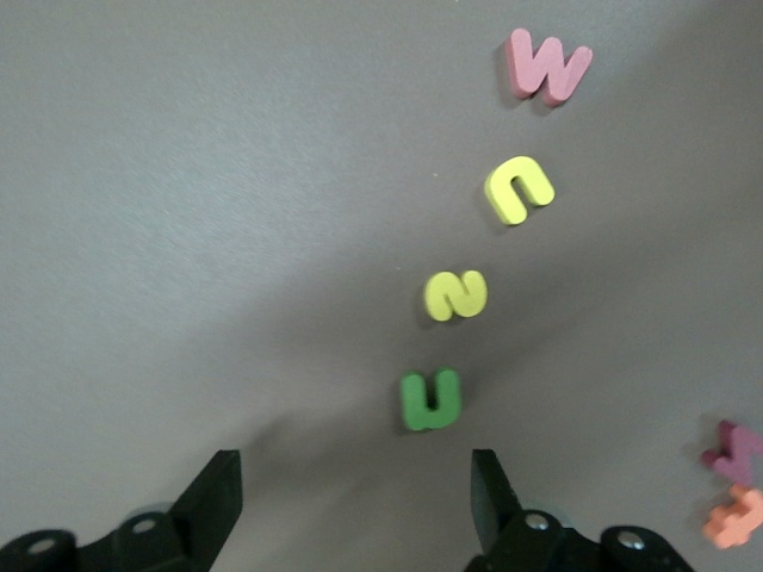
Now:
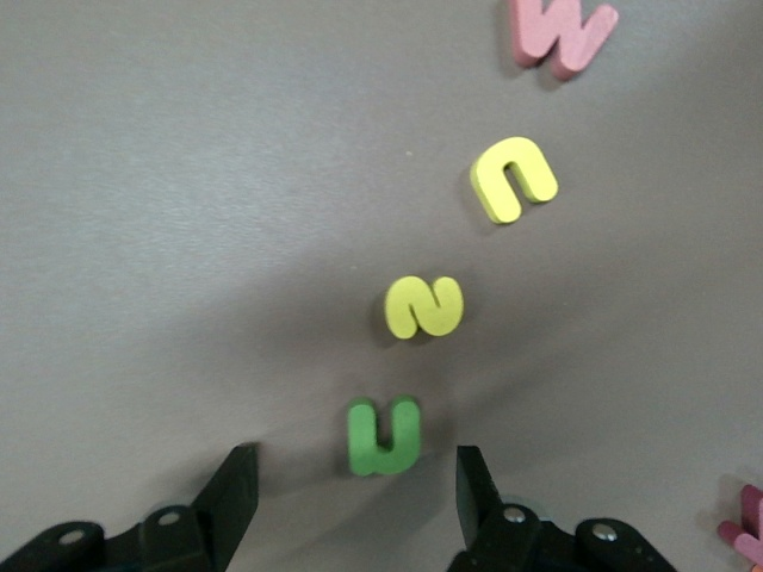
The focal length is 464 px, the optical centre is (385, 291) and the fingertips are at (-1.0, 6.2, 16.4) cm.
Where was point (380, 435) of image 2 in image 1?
[428, 398]
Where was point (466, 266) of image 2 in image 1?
[487, 260]
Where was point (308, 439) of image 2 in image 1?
[370, 405]
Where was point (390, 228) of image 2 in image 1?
[424, 234]
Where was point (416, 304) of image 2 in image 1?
[450, 293]
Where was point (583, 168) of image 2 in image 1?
[573, 176]
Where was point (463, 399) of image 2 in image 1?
[493, 365]
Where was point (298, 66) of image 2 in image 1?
[340, 111]
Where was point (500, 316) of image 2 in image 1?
[516, 297]
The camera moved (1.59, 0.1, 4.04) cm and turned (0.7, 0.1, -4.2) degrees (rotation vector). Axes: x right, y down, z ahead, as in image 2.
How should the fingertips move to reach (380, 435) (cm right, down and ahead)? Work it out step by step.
Same point in image 1: (428, 398)
Lens distortion: small
With the camera's turn undone = (428, 398) rotated by (-0.7, -0.1, 4.2) degrees = (419, 407)
Parallax in x = 419 - 380 = 39 px
Pixels from centre = 419 - 385 = 34 px
Depth = (focal length * move right - pixels from centre * move ahead) / parallax = (464 * 1.59 - 34 * 4.04) / 39 = (737.76 - 137.36) / 39 = 600.4 / 39 = 15.4 cm
Right of the camera = (x - centre x) * depth / focal length = (380 - 385) * 15.4 / 464 = -0.2 cm
Down from the camera = (y - centre y) * depth / focal length = (435 - 291) * 15.4 / 464 = 4.8 cm
From the fingertips = (right, down, depth) - fingertips = (-0.2, 4.8, 15.4) - (-1.0, 6.2, 16.4) = (0.8, -1.4, -1.0) cm
Between the fingers? maybe
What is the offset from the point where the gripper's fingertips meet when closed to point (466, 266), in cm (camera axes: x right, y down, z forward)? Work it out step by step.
Same point in image 1: (487, 260)
Lens distortion: small
With the camera's turn undone = (487, 260) rotated by (-0.7, -0.1, 4.2) degrees = (488, 273)
Parallax in x = 488 - 466 = 22 px
Pixels from centre = 488 - 385 = 103 px
Depth = (focal length * move right - pixels from centre * move ahead) / parallax = (464 * 1.59 - 103 * 4.04) / 22 = (737.76 - 416.12) / 22 = 321.64 / 22 = 14.6 cm
Right of the camera = (x - centre x) * depth / focal length = (466 - 385) * 14.6 / 464 = 2.5 cm
Down from the camera = (y - centre y) * depth / focal length = (266 - 291) * 14.6 / 464 = -0.8 cm
From the fingertips = (right, down, depth) - fingertips = (2.5, -0.8, 14.6) - (-1.0, 6.2, 16.4) = (3.5, -7.0, -1.8) cm
Between the fingers? no
